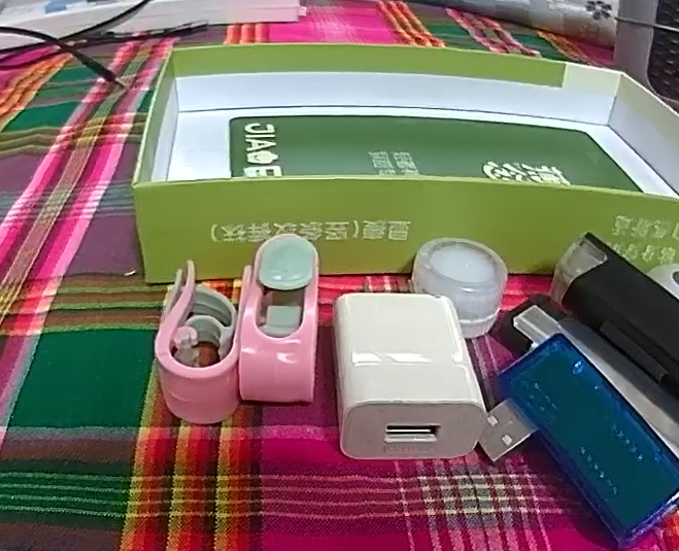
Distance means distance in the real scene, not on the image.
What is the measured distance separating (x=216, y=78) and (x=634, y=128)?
0.707 ft

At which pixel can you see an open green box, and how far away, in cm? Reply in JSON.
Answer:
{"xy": [440, 230], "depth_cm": 19.4}

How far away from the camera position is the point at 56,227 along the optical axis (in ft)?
0.73

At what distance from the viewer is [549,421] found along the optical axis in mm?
141

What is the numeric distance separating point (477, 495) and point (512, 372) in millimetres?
32

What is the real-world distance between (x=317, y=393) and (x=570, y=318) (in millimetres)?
78

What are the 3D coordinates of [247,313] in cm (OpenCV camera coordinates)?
(-2.2, 0.9, 15.3)

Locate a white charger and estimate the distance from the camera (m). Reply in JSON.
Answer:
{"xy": [405, 374], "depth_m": 0.142}

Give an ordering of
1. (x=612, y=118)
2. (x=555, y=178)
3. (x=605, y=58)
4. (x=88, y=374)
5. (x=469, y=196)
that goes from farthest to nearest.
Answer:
(x=605, y=58), (x=612, y=118), (x=555, y=178), (x=469, y=196), (x=88, y=374)

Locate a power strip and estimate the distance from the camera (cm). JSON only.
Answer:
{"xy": [163, 3], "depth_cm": 45.6}

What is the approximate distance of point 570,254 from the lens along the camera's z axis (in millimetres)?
182

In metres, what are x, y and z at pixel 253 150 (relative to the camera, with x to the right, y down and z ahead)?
(-0.036, -0.054, 0.269)

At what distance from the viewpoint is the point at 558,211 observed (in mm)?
195

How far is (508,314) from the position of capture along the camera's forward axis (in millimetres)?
181

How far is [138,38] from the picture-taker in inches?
17.52

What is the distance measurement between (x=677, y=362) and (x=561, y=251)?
0.200 ft

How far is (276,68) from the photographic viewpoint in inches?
11.78

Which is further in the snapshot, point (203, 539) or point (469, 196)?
point (469, 196)

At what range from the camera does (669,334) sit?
15.9cm

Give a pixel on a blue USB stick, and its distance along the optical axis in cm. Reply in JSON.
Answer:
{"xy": [593, 438], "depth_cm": 13.5}

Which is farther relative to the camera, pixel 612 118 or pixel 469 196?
pixel 612 118
